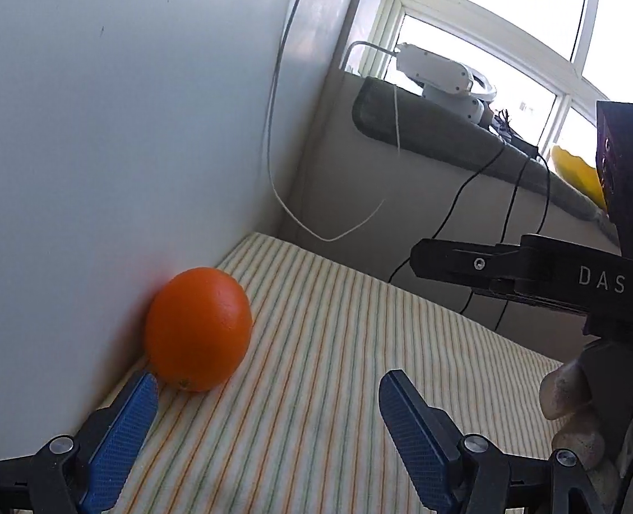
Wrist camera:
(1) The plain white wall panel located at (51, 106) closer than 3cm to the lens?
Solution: No.
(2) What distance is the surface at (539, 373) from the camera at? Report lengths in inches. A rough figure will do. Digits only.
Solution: 12
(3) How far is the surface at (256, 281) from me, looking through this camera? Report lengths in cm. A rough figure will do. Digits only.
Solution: 29
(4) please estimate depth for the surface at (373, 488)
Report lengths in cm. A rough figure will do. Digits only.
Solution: 16
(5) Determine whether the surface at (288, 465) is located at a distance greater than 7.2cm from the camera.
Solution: Yes.
